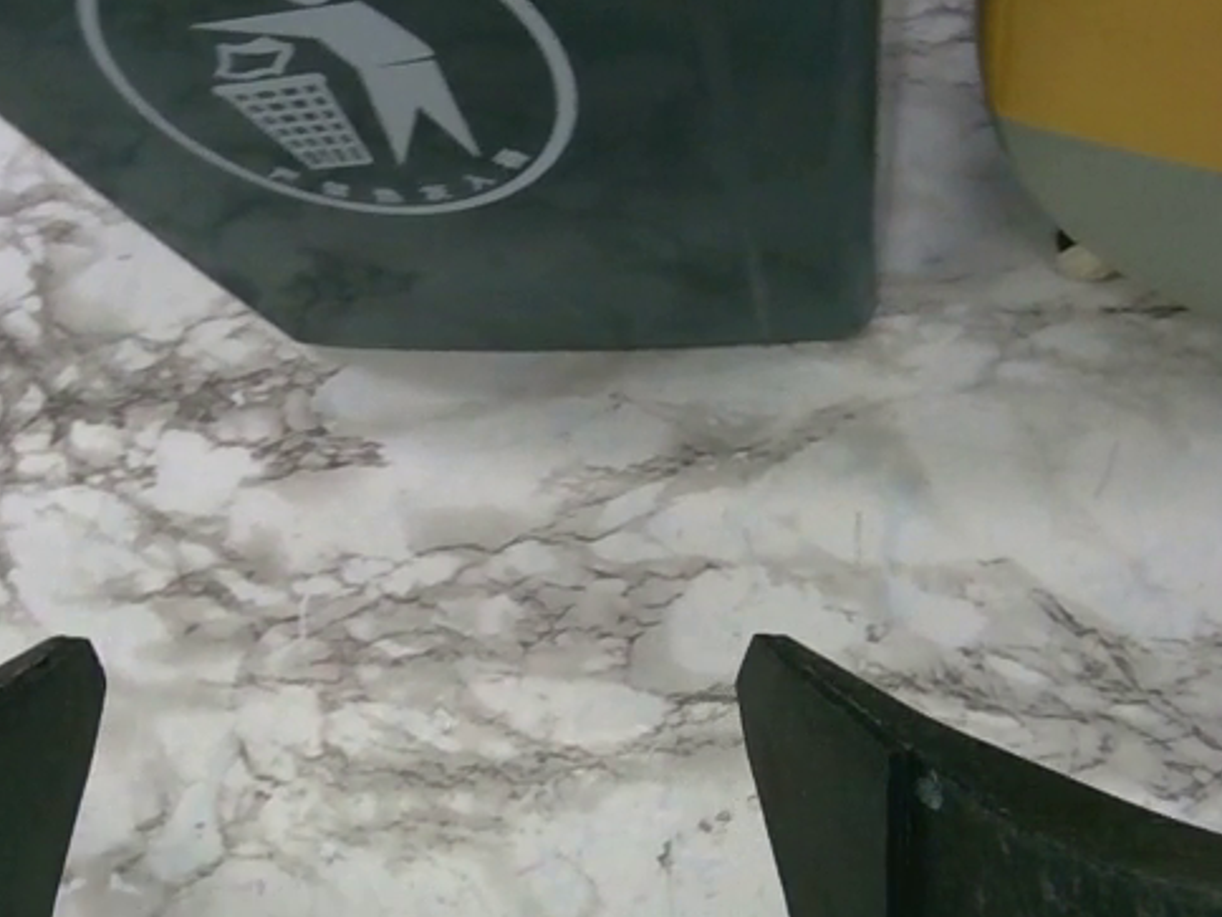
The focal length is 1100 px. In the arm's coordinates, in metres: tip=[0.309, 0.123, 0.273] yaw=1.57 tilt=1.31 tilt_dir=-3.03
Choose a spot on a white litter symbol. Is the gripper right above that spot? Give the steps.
White litter symbol: pixel (377, 36)
Where the gripper would land: (730, 861)
Gap right in the picture: about -0.032 m
Gap up in the picture: about 0.175 m
Picture right, in the arm's axes = (cos(yaw), sin(yaw)) = (cos(1.57), sin(1.57)) = (0.001, 1.000)
Picture up, in the arm's axes = (-sin(yaw), cos(yaw)) = (-1.000, 0.001)
Move = gap right * picture right + gap up * picture up = -0.032 * (0.001, 1.000) + 0.175 * (-1.000, 0.001) = (-0.175, -0.032) m
Goal = tip + move = (0.309, 0.123) + (-0.175, -0.032) = (0.134, 0.091) m
Length of the move = sqrt((-0.175)^2 + (-0.032)^2) = 0.178 m
Lined up (within 0.02 m)? 0.178 >= 0.02, so no
